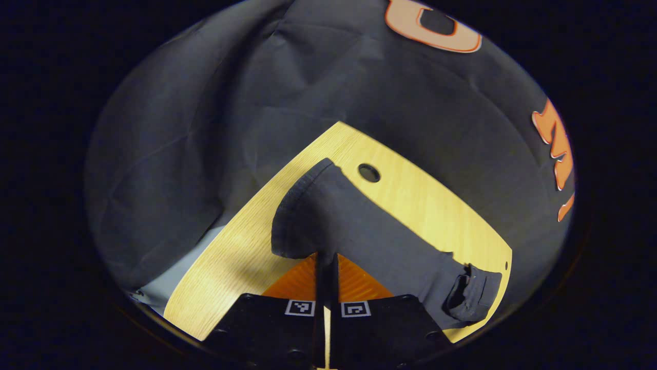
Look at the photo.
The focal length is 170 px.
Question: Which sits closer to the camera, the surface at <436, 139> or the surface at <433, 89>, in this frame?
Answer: surface at <433, 89>

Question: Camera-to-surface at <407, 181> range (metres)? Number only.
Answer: 0.381

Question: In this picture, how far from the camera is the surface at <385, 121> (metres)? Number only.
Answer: 0.449

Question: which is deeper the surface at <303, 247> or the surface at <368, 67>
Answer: surface at <368, 67>

